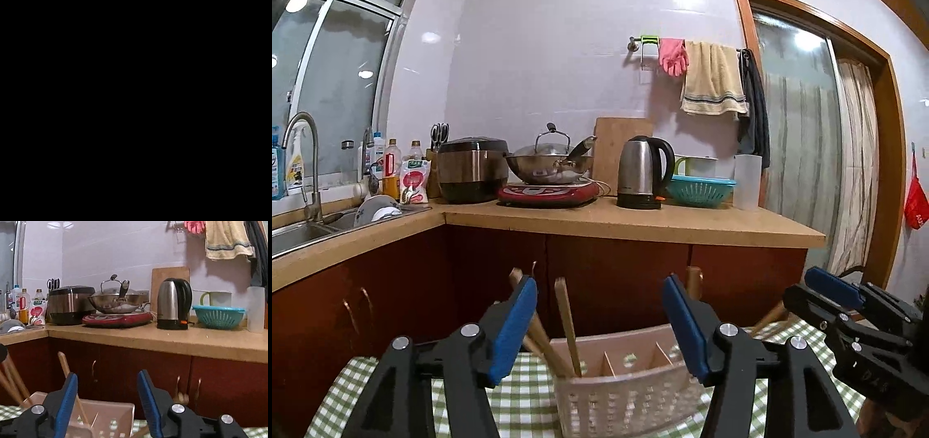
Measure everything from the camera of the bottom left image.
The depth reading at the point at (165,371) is fifty-six centimetres.
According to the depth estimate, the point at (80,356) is seventy-five centimetres from the camera.
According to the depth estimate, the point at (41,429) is six centimetres from the camera.
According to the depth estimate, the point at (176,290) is seventy-two centimetres from the camera.
